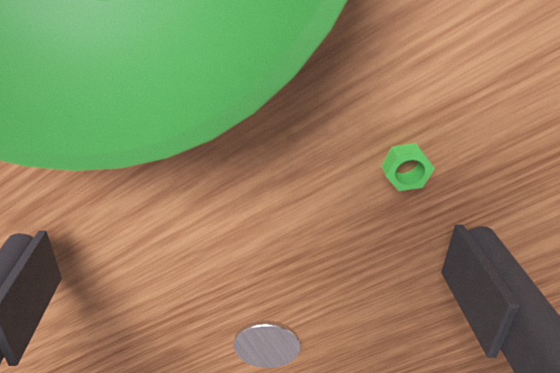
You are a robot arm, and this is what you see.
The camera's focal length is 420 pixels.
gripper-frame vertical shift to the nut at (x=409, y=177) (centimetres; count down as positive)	-2.3
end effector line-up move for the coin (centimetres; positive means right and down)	(0.5, 4.2)
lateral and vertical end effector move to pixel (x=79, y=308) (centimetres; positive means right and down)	(-5.4, 3.0)
